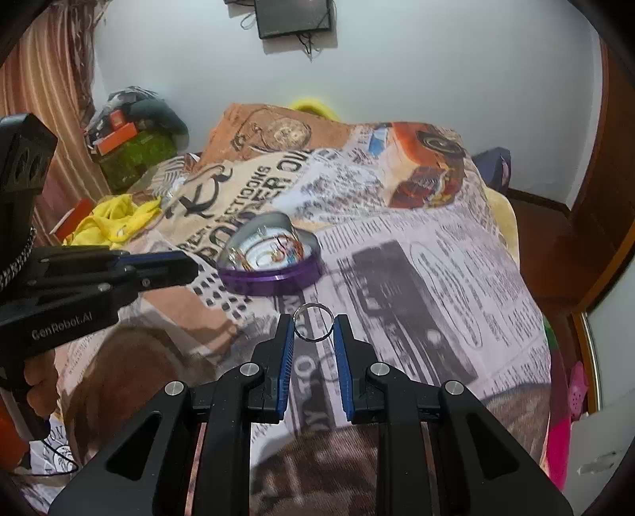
measured depth of the yellow cloth at x=115, y=222 = 19.9 inches
camera depth of the point at x=263, y=351 = 3.6 inches
the point at x=247, y=81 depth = 44.7 inches
the point at x=421, y=277 / the yellow cloth at x=115, y=222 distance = 27.8 inches
depth reading for the point at x=314, y=240 = 9.1 inches
